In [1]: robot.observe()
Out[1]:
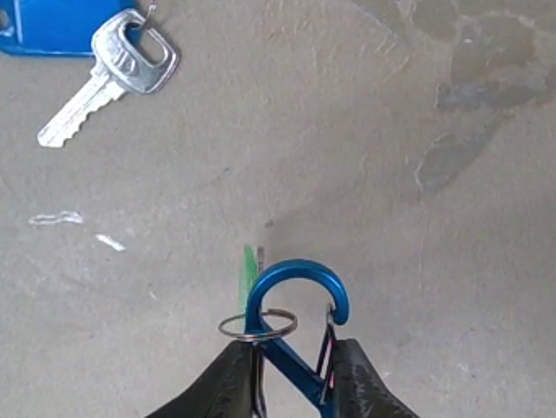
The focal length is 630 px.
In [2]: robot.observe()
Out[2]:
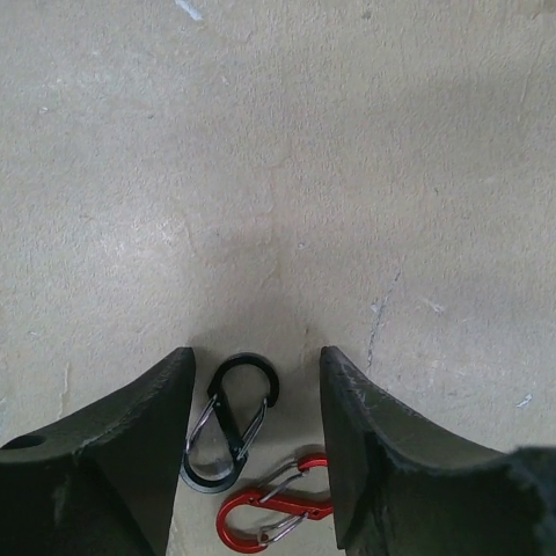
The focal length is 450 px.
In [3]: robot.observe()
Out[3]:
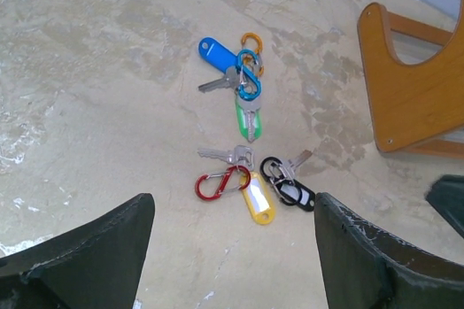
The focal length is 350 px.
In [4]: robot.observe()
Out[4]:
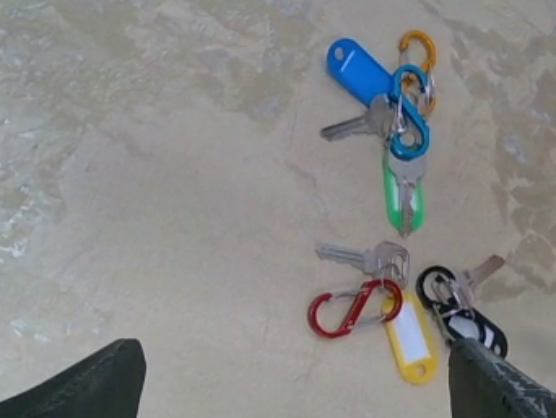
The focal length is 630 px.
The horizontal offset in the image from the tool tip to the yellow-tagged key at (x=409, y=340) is 4.9 cm right.
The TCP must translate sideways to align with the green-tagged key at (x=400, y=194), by 4.7 cm right.
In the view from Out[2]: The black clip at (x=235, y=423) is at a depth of 15.5 cm.
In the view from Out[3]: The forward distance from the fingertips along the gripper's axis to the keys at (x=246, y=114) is 16.3 cm.
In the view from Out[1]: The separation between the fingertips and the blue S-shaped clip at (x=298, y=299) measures 7.1 cm.
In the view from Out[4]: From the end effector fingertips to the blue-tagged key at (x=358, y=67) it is 22.0 cm.
